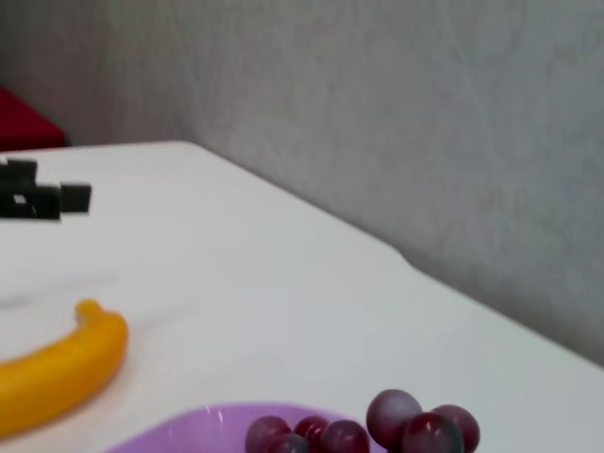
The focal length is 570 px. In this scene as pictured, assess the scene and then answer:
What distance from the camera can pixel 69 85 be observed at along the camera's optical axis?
112.8 centimetres

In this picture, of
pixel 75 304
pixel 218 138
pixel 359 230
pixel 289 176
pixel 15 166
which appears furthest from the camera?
pixel 218 138

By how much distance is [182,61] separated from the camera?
2.919 ft

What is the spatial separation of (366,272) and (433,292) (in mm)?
72

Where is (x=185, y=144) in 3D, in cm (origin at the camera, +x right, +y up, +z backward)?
(-19.2, 13.0, -89.8)

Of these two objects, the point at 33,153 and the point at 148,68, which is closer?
the point at 33,153

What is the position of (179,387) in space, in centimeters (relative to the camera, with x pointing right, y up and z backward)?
(-8.8, -10.9, -39.3)

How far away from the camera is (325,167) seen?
740 millimetres

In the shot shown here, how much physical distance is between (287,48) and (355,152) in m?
0.169

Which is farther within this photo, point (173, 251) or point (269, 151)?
point (269, 151)

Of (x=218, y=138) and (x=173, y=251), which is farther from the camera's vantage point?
(x=218, y=138)

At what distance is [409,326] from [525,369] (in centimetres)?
10.5

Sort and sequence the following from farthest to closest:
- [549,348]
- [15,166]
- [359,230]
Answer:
[359,230] > [549,348] > [15,166]

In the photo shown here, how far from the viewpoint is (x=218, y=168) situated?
82.6 cm

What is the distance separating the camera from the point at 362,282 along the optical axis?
58.9 cm

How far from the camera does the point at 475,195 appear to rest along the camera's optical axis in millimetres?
609

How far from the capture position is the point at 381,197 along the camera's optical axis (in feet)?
2.266

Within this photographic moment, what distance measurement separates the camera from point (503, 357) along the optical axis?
0.514 meters

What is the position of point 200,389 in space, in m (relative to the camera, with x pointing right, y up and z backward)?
(-0.074, -0.111, -0.395)

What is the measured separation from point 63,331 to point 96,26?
2.524 ft

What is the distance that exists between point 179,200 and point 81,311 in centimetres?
28.8

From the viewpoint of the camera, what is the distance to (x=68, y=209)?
344mm

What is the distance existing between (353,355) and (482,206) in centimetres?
23.7
